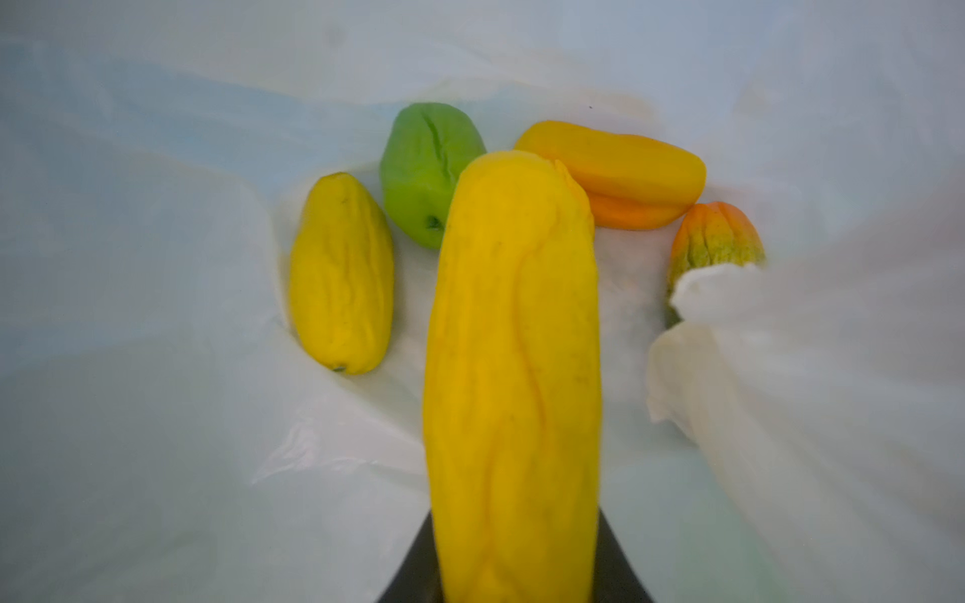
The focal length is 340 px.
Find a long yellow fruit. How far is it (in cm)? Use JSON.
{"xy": [538, 491], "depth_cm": 5.8}
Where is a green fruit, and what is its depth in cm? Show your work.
Pixel: (433, 145)
Edges: (397, 225), (453, 107)
Apparent span = sqrt((453 - 397)^2 + (225 - 107)^2) = 131 px
Real span ≈ 7.6 cm
Depth = focal length * real span / apparent span = 340 * 7.6 / 131 = 19.7 cm
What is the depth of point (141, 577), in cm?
16.0
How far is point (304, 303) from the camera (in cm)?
17.1
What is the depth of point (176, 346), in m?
0.214
